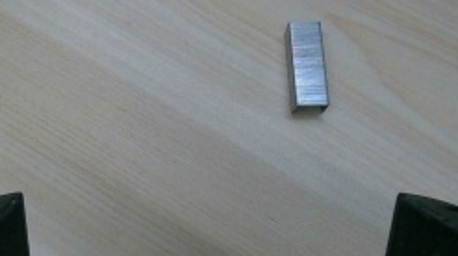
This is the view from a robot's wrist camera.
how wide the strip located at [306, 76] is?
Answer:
1.4 centimetres, roughly.
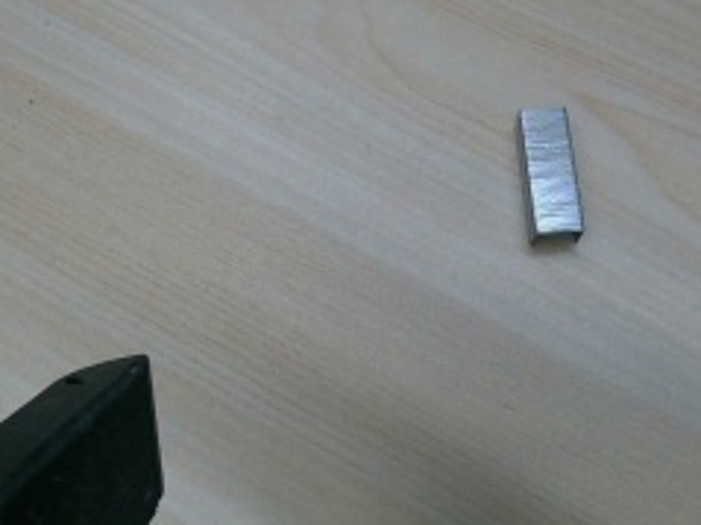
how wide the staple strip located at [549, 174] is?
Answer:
1.3 centimetres, roughly.
